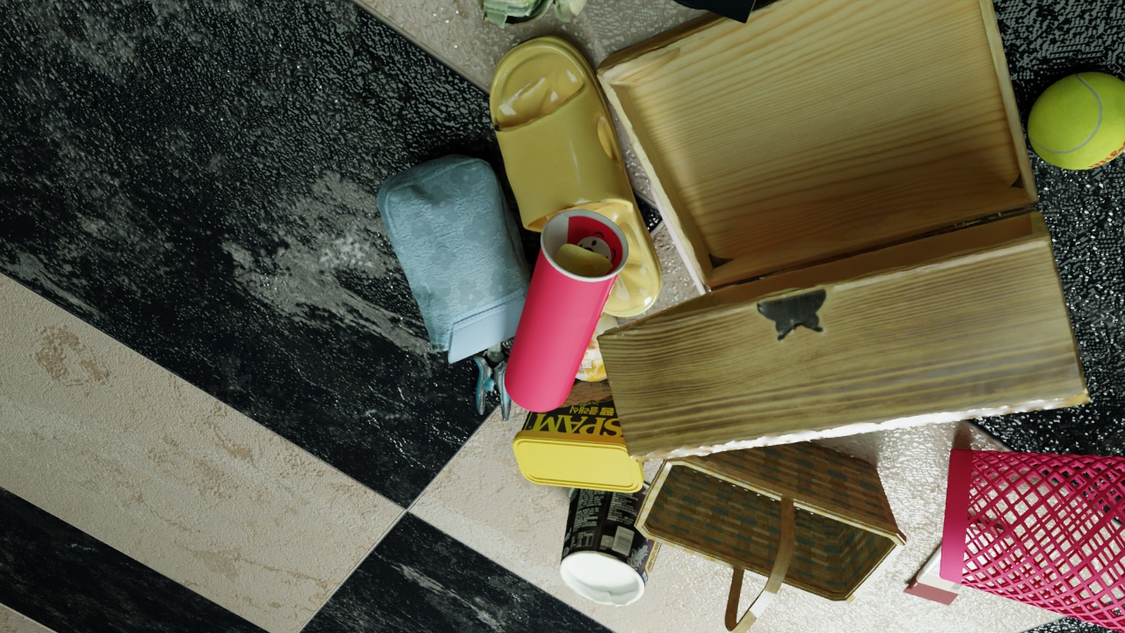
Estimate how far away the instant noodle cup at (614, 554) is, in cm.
99.3
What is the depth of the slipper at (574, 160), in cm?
68.7
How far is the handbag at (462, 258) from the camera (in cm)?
76.9
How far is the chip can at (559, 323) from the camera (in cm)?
71.1
